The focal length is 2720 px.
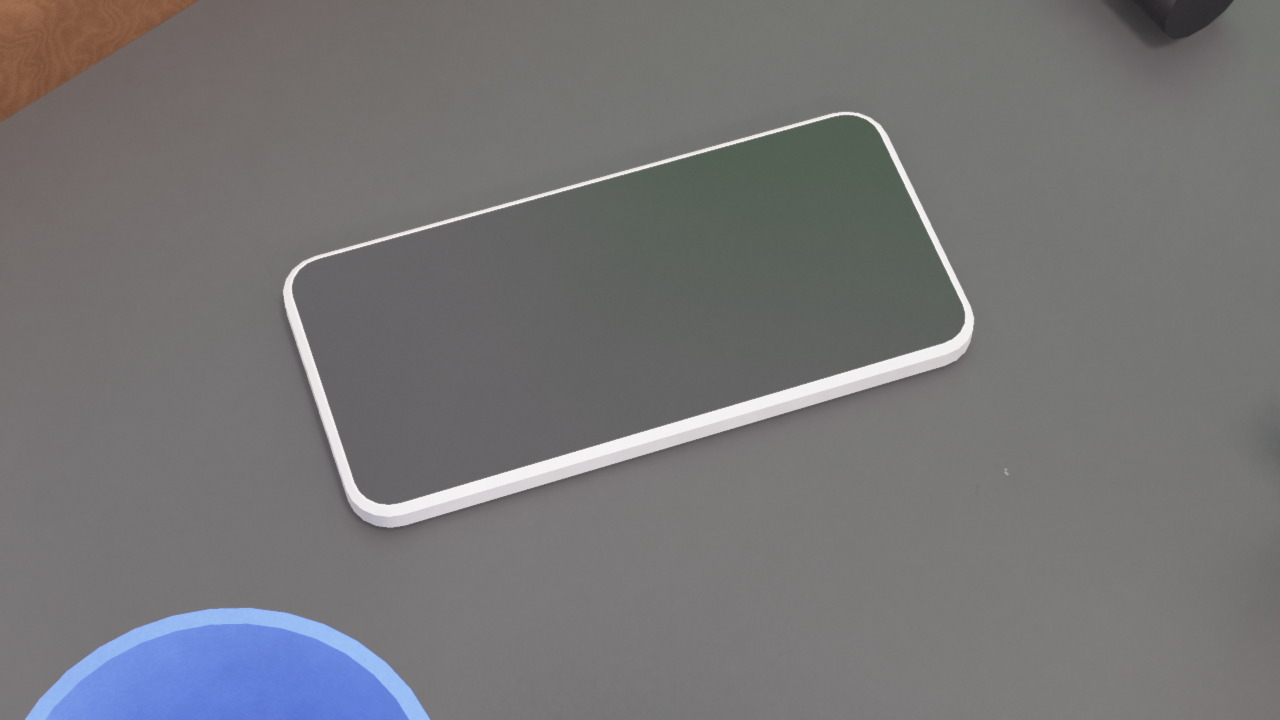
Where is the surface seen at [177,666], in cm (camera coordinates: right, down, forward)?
(-8.1, 5.4, 47.5)

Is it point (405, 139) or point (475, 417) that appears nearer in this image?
point (475, 417)

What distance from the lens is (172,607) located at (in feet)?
1.911

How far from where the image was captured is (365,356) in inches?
23.87

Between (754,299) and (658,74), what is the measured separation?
0.074 metres

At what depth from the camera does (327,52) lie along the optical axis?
66.2 centimetres

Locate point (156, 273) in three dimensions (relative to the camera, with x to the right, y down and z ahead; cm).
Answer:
(-11.2, -2.0, 62.7)

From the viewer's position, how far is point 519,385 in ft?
1.977

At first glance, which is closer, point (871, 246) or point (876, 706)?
point (876, 706)

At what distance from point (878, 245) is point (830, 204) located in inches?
0.61

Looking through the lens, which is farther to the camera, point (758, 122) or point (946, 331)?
point (758, 122)

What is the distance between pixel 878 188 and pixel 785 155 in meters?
0.023

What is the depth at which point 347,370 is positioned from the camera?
60.4cm

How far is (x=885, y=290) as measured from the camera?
0.617m

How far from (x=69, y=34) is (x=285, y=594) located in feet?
0.729

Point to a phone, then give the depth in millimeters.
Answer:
(622, 317), 612 millimeters

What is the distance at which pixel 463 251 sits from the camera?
621mm

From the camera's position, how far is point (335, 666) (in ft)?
1.544
